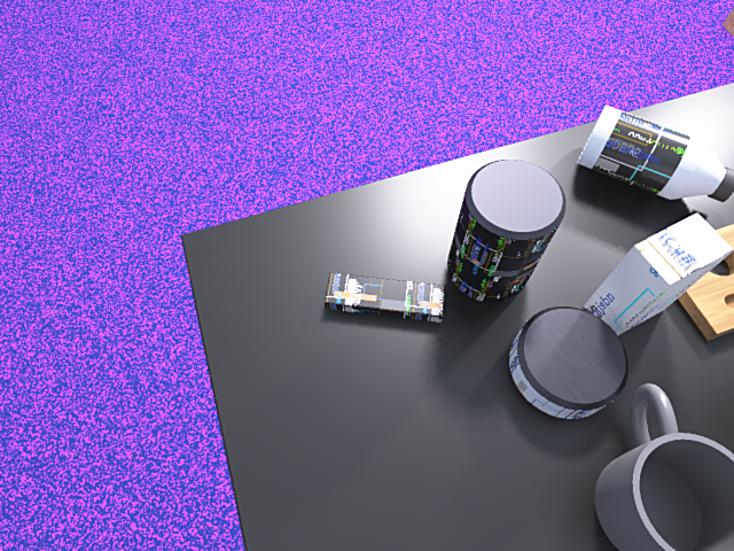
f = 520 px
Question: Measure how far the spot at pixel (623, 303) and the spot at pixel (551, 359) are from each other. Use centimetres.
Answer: 7

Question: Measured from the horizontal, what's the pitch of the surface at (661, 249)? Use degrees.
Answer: 0

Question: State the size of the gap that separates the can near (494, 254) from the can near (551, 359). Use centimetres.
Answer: 3

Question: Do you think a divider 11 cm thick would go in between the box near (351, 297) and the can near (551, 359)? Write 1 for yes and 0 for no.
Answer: 0

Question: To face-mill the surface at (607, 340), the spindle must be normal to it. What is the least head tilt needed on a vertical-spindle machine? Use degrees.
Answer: 0

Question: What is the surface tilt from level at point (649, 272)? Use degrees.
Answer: 89

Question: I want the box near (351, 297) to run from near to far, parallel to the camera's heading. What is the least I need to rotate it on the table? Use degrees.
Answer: 82

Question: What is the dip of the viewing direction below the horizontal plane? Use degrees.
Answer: 61

